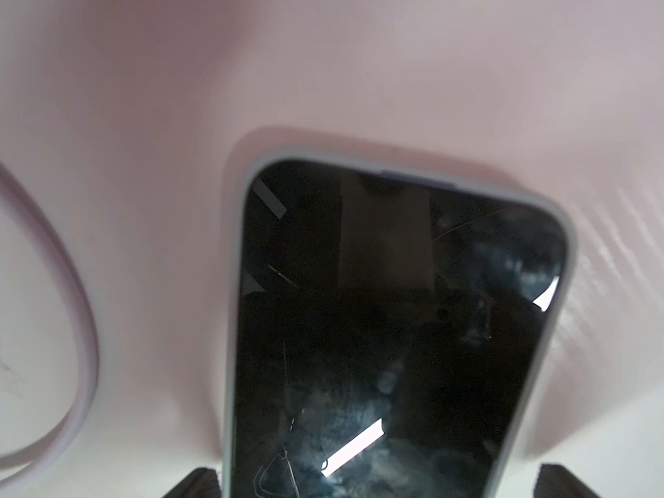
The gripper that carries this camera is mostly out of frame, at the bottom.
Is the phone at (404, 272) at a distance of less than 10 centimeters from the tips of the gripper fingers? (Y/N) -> Y
